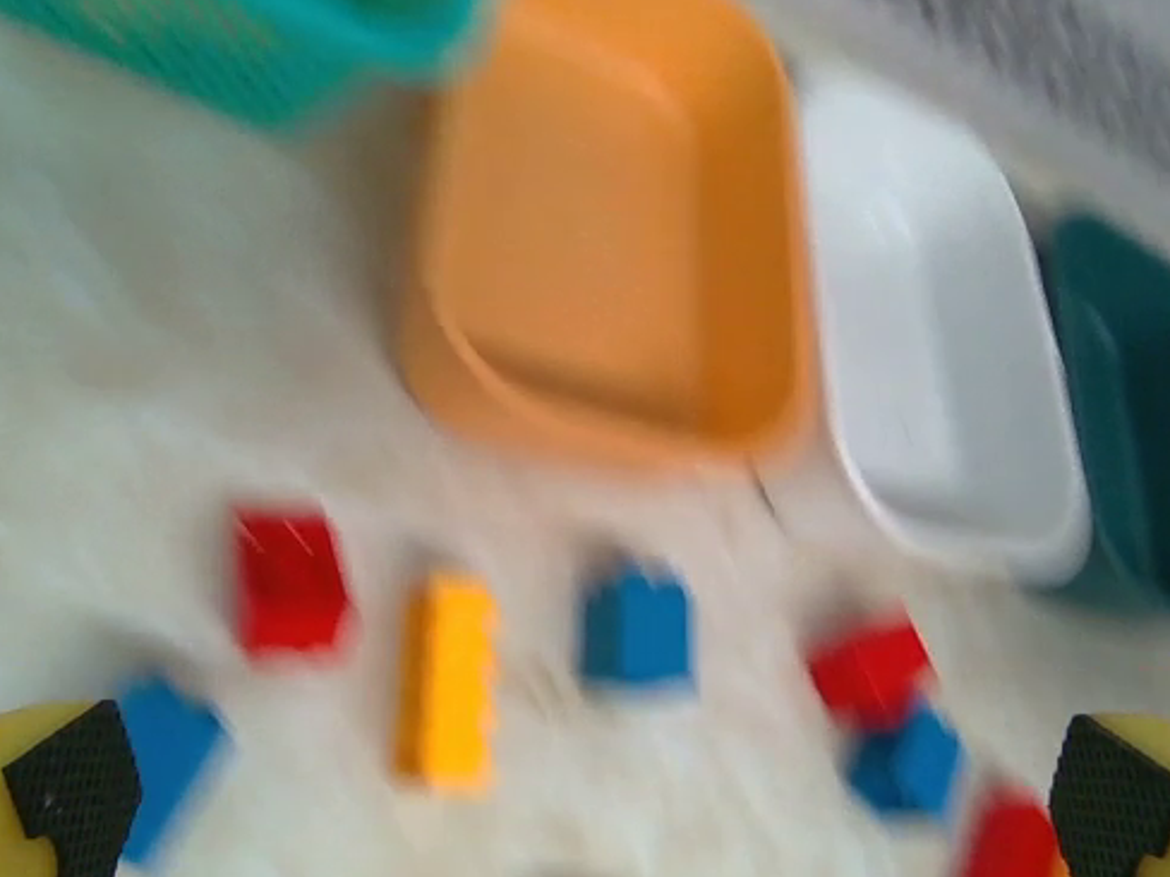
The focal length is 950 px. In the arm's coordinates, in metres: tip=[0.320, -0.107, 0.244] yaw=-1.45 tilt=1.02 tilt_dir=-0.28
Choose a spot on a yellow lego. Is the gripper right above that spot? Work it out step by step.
Yellow lego: at (444, 727)
Where the gripper would land: (186, 813)
Offset right in the picture ≈ 0.072 m
Offset up in the picture ≈ 0.027 m
Picture right, in the arm's axes = (cos(yaw), sin(yaw)) = (cos(-1.45), sin(-1.45)) = (0.121, -0.993)
Picture up, in the arm's axes = (-sin(yaw), cos(yaw)) = (0.993, 0.121)
Move = offset right × picture right + offset up × picture up = 0.072 × (0.121, -0.993) + 0.027 × (0.993, 0.121) = (0.036, -0.068) m
Target = tip + move = (0.320, -0.107) + (0.036, -0.068) = (0.356, -0.175) m
Length of the move = √(0.036² + (-0.068)²) = 0.077 m
Lined up (within 0.02 m)? 0.077 ≥ 0.02, so no
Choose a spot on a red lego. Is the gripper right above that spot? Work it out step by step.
Red lego: at (296, 600)
Where the gripper would land: (186, 813)
Offset right in the picture ≈ 0.021 m
Offset up in the picture ≈ 0.060 m
Picture right, in the arm's axes = (cos(yaw), sin(yaw)) = (cos(-1.45), sin(-1.45)) = (0.121, -0.993)
Picture up, in the arm's axes = (-sin(yaw), cos(yaw)) = (0.993, 0.121)
Move = offset right × picture right + offset up × picture up = 0.021 × (0.121, -0.993) + 0.060 × (0.993, 0.121) = (0.062, -0.014) m
Target = tip + move = (0.320, -0.107) + (0.062, -0.014) = (0.382, -0.121) m
Length of the move = √(0.062² + (-0.014)²) = 0.064 m
Lined up (within 0.02 m)? 0.064 ≥ 0.02, so no
